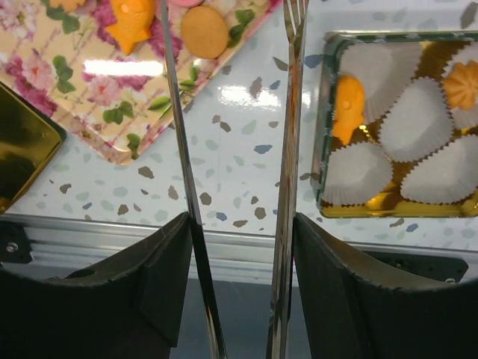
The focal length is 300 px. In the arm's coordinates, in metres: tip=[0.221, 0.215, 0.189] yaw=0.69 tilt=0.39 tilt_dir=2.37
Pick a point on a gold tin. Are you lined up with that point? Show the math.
Gold tin: at (441, 46)
Going straight down, the gripper lands at: (251, 119)
Gap right in the image: about 0.154 m
Gap up in the image: about 0.074 m
Image right, in the arm's axes = (cos(yaw), sin(yaw)) = (cos(0.69), sin(0.69)) = (0.771, 0.637)
Image up, in the arm's axes = (-sin(yaw), cos(yaw)) = (-0.637, 0.771)
Move = gap right * image right + gap up * image up = 0.154 * (0.771, 0.637) + 0.074 * (-0.637, 0.771) = (0.072, 0.155) m
Target = tip + move = (0.221, 0.215) + (0.072, 0.155) = (0.293, 0.370) m
Distance to move = sqrt(0.072^2 + 0.155^2) = 0.171 m
Lined up (within 0.02 m)? 0.171 >= 0.02, so no
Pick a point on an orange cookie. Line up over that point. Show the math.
Orange cookie: at (205, 31)
Going straight down, the gripper lands at: (251, 119)
Gap right in the image: about -0.041 m
Gap up in the image: about 0.083 m
Image right, in the arm's axes = (cos(yaw), sin(yaw)) = (cos(0.69), sin(0.69)) = (0.771, 0.637)
Image up, in the arm's axes = (-sin(yaw), cos(yaw)) = (-0.637, 0.771)
Move = gap right * image right + gap up * image up = -0.041 * (0.771, 0.637) + 0.083 * (-0.637, 0.771) = (-0.084, 0.038) m
Target = tip + move = (0.221, 0.215) + (-0.084, 0.038) = (0.137, 0.253) m
Distance to move = sqrt((-0.084)^2 + 0.038^2) = 0.092 m
Lined up before moving (within 0.02 m)? 0.092 >= 0.02, so no
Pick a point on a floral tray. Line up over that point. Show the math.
Floral tray: at (108, 96)
Going straight down, the gripper lands at: (251, 119)
Gap right in the image: about -0.145 m
Gap up in the image: about 0.025 m
Image right, in the arm's axes = (cos(yaw), sin(yaw)) = (cos(0.69), sin(0.69)) = (0.771, 0.637)
Image up, in the arm's axes = (-sin(yaw), cos(yaw)) = (-0.637, 0.771)
Move = gap right * image right + gap up * image up = -0.145 * (0.771, 0.637) + 0.025 * (-0.637, 0.771) = (-0.128, -0.073) m
Target = tip + move = (0.221, 0.215) + (-0.128, -0.073) = (0.093, 0.142) m
Distance to move = sqrt((-0.128)^2 + (-0.073)^2) = 0.147 m
Lined up before moving (within 0.02 m)? 0.147 >= 0.02, so no
